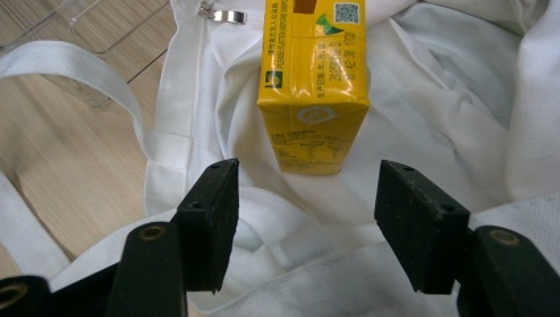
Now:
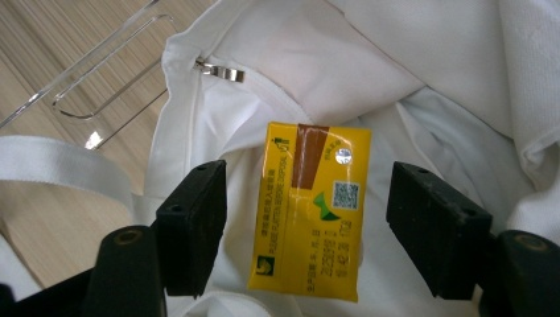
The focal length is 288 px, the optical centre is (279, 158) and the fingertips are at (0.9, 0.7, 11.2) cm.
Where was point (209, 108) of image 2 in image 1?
[215, 43]
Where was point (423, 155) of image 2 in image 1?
[423, 67]
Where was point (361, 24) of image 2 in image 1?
out of view
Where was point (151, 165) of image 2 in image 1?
[160, 98]
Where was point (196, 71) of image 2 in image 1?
[201, 19]
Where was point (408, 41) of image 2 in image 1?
out of view
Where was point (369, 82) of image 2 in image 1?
out of view
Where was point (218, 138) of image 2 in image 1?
[223, 66]
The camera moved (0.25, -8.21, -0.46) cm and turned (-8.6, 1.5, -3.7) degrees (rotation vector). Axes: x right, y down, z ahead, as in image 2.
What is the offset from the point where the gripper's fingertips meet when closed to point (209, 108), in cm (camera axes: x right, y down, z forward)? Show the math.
Match in image 1: (215, 43)
Lens distortion: small
Corrected for the turn = (215, 43) rotated by (8.6, -1.5, 3.7) degrees = (211, -16)
Parallax in y = -16 - 108 = -124 px
Pixels from centre = -16 - 158 = -174 px
Depth = (focal length * move down - pixels from centre * move ahead) / parallax = (288 * (-8.21) - (-174) * (-0.46)) / (-124) = (-2364.48 - 80.04) / (-124) = -2444.52 / (-124) = 19.7 cm
Right of the camera = (x - centre x) * depth / focal length = (209 - 279) * 19.7 / 288 = -4.8 cm
Down from the camera = (y - centre y) * depth / focal length = (108 - 158) * 19.7 / 288 = -3.4 cm
Offset = (right, down, depth) - fingertips = (-4.8, -3.4, 19.7) - (0.9, 0.7, 11.2) = (-5.7, -4.1, 8.5) cm
Between the fingers? no
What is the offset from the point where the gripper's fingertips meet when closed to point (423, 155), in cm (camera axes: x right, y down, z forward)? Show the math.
Match in image 1: (423, 67)
Lens distortion: small
Corrected for the turn = (423, 67) rotated by (8.6, -1.5, 3.7) degrees = (429, 28)
Parallax in y = 28 - 155 = -127 px
Pixels from centre = 28 - 158 = -130 px
Depth = (focal length * move down - pixels from centre * move ahead) / parallax = (288 * (-8.21) - (-130) * (-0.46)) / (-127) = (-2364.48 - 59.8) / (-127) = -2424.28 / (-127) = 19.1 cm
Right of the camera = (x - centre x) * depth / focal length = (423 - 279) * 19.1 / 288 = 9.6 cm
Down from the camera = (y - centre y) * depth / focal length = (155 - 158) * 19.1 / 288 = -0.2 cm
Offset = (right, down, depth) - fingertips = (9.6, -0.2, 19.1) - (0.9, 0.7, 11.2) = (8.7, -0.9, 7.9) cm
Between the fingers? no
